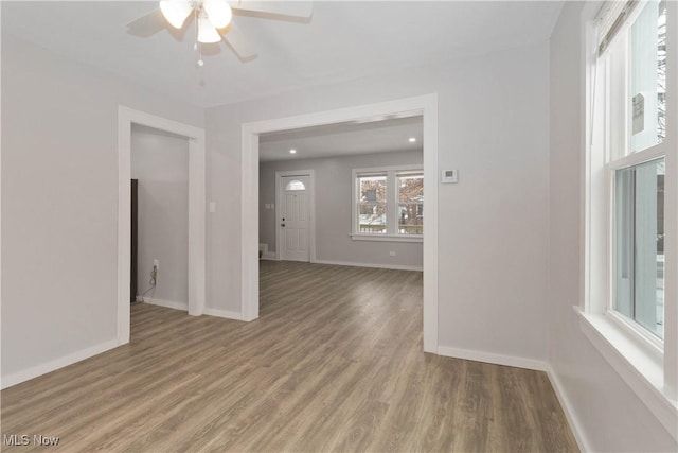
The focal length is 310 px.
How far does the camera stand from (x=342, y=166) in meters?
7.31

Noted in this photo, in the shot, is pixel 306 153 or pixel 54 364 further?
pixel 306 153

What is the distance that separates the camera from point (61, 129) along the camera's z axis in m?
2.42

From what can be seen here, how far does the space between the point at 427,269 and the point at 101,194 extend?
2.84 m

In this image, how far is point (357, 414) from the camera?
72.0 inches

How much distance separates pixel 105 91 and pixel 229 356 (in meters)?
2.49

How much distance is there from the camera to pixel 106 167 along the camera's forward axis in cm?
271

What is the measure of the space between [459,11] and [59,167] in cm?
305

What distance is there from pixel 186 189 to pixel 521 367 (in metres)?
3.86

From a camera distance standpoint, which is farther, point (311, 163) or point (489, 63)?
point (311, 163)

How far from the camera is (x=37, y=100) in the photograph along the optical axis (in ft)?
7.49

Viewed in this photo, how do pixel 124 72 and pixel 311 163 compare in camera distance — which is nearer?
pixel 124 72

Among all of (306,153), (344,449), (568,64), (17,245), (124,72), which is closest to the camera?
(344,449)

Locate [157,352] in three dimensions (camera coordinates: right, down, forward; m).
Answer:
(-1.54, 1.07, 2.66)

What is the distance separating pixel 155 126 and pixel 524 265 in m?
3.54

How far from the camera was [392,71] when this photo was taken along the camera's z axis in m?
2.75

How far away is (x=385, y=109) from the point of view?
277cm

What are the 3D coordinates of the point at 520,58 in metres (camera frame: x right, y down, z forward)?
(1.36, -1.25, 2.35)

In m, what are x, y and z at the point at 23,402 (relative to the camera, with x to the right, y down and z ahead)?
(-1.95, 1.09, 1.95)

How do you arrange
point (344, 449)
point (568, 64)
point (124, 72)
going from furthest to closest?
point (124, 72) → point (568, 64) → point (344, 449)

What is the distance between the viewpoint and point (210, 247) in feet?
12.0

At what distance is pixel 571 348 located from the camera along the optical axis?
1.77 metres

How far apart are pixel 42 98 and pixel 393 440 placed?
10.7 feet
